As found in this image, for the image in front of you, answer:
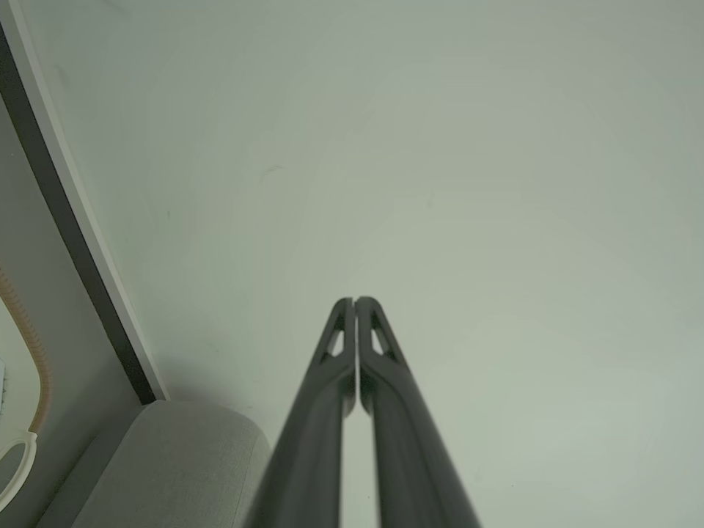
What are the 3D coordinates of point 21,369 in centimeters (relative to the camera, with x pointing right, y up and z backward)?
(-39.1, -12.5, -39.9)

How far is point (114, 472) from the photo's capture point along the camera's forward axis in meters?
0.554

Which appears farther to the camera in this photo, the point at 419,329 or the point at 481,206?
the point at 419,329

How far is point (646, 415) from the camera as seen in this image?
801mm

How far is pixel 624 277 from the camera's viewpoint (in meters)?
0.620

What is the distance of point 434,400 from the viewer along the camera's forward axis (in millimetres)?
794

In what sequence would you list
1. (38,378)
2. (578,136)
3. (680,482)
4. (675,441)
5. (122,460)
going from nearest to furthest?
(38,378) → (578,136) → (122,460) → (675,441) → (680,482)

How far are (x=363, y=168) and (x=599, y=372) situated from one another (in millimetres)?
655

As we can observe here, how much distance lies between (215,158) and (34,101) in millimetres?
259

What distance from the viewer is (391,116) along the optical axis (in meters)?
0.501

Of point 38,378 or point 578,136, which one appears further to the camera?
point 578,136

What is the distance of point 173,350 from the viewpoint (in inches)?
28.99

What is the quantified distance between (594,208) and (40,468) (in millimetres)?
980

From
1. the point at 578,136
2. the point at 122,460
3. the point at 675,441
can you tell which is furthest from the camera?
the point at 675,441

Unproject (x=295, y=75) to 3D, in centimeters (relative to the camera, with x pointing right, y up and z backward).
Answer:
(-7.4, 24.8, -47.6)

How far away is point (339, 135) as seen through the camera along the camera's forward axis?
51.4 centimetres

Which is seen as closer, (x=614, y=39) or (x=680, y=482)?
(x=614, y=39)

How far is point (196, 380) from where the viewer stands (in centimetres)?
77.8

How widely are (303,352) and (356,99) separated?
1.574ft

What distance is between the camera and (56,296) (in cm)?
58.7

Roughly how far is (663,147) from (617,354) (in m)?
0.414

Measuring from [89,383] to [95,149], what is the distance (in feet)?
1.434

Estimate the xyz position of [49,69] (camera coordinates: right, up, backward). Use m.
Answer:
(-0.413, 0.268, -0.476)
